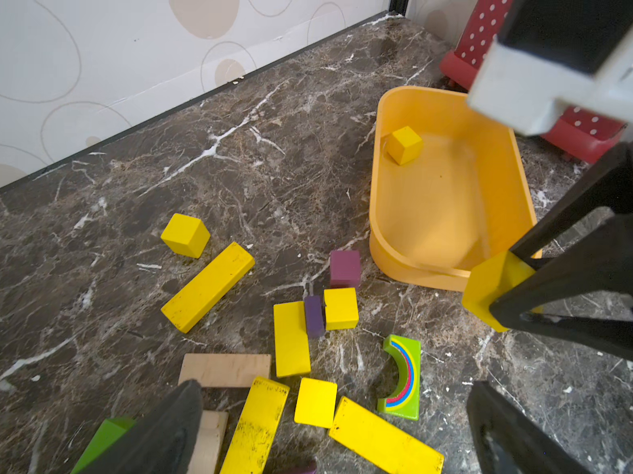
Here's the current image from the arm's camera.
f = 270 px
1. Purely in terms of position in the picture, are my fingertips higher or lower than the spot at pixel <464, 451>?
higher
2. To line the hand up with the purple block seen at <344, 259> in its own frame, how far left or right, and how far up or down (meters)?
0.010 right, 0.051 down
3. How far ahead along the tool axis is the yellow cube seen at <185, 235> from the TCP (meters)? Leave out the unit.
0.183
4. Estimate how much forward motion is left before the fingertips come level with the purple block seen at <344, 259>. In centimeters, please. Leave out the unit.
17.4
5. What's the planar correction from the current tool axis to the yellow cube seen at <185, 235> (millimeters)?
149 left, 31 down
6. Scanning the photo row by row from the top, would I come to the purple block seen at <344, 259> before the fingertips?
yes
